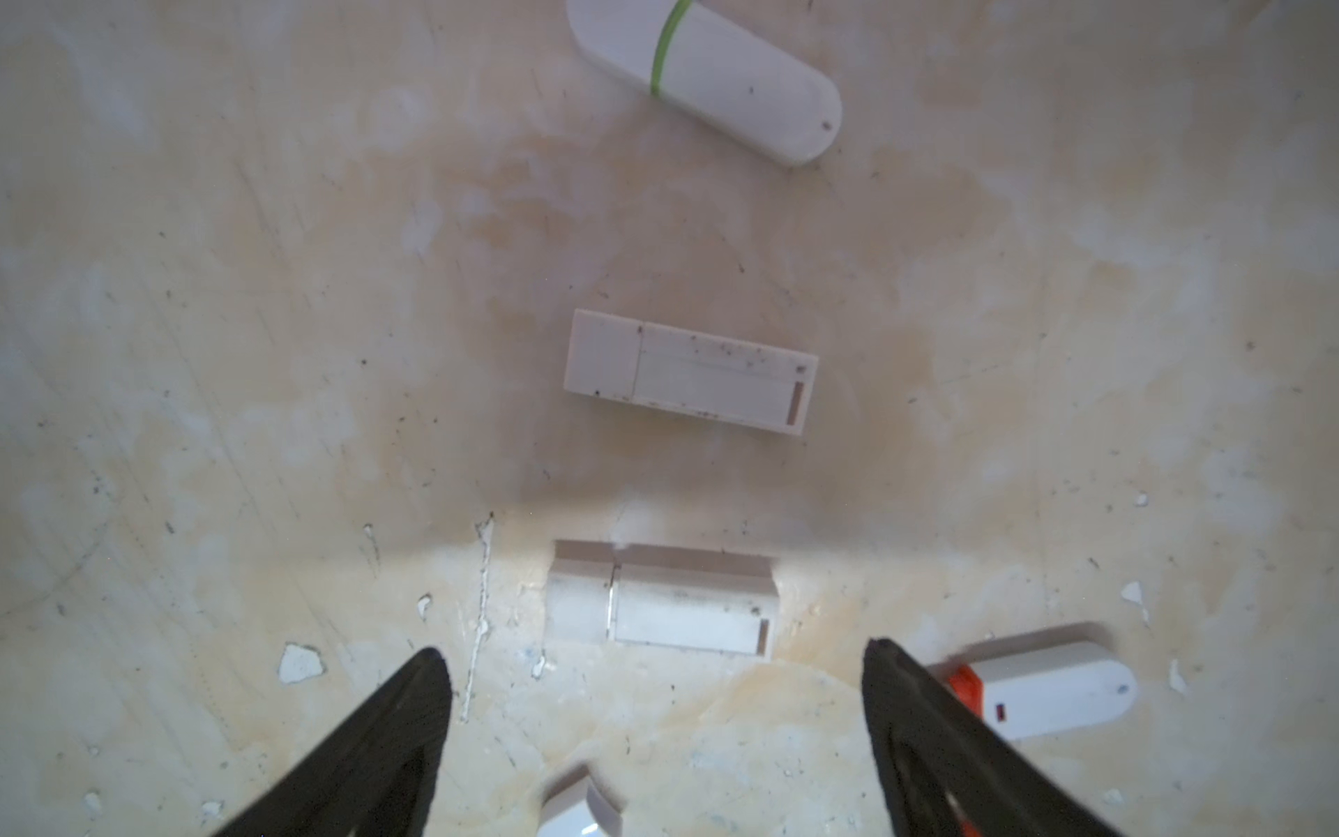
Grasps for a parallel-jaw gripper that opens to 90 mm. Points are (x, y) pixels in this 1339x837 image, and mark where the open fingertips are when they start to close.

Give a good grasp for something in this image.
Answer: [[655, 669], [664, 528]]

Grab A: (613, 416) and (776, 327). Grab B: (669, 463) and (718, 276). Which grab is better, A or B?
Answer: B

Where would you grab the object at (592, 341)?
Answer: [[673, 456], [705, 279]]

